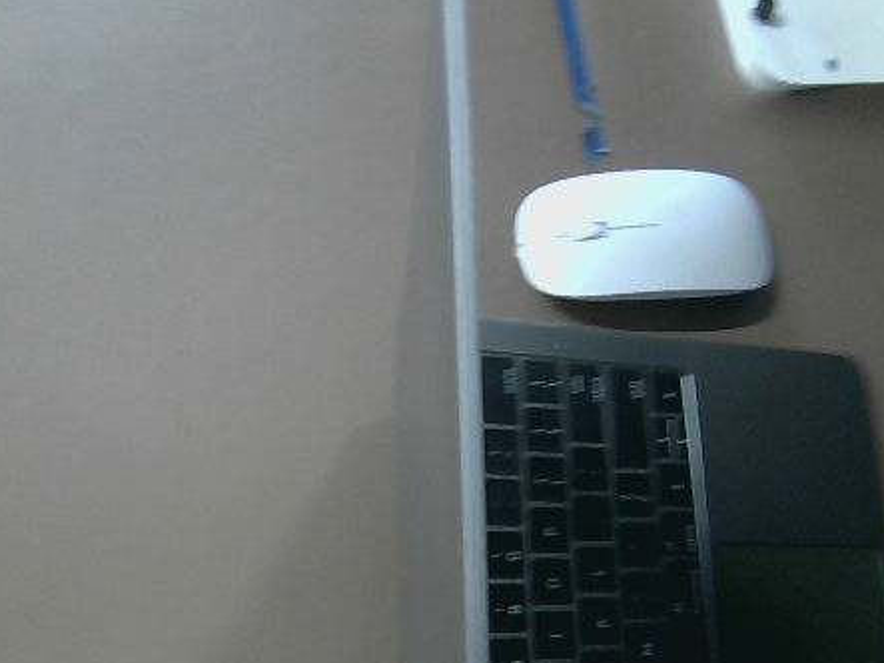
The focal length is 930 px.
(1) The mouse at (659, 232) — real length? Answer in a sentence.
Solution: My estimate is 113 millimeters.
